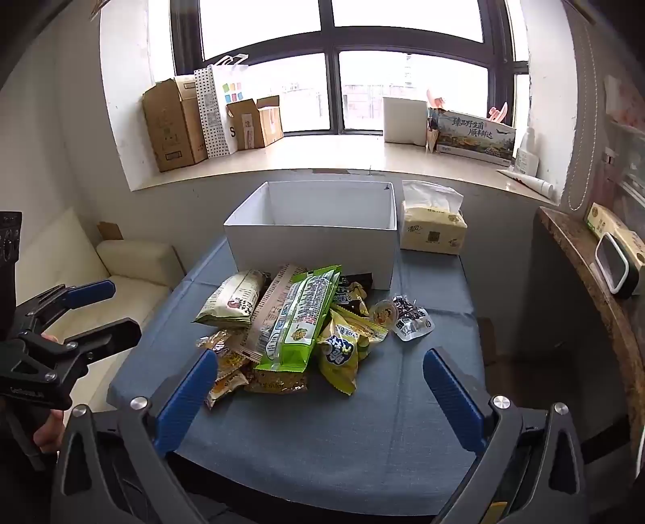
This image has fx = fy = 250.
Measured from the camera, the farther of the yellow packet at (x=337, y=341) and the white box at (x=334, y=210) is the white box.
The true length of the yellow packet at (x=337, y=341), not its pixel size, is 10 centimeters.
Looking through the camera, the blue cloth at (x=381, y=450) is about 23 centimeters away.
